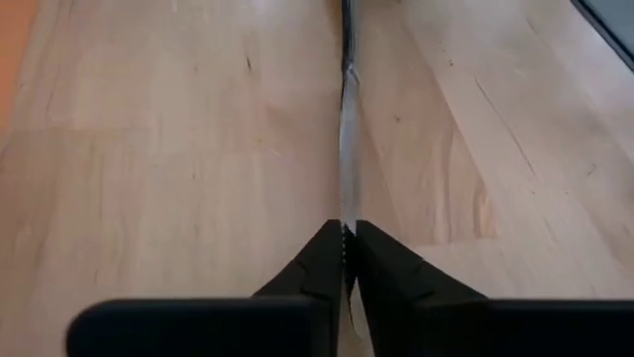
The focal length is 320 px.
Measured from the camera, the farther of pixel (283, 248) and pixel (369, 69) is pixel (369, 69).
From the lens, pixel (128, 274) is about 10.0 centimeters away.
From the lens, pixel (100, 58) is about 14.0 centimeters away.
Pixel (561, 280) is at a depth of 12.5 centimeters.
From the lens, pixel (31, 17) is about 14.3 centimeters away.
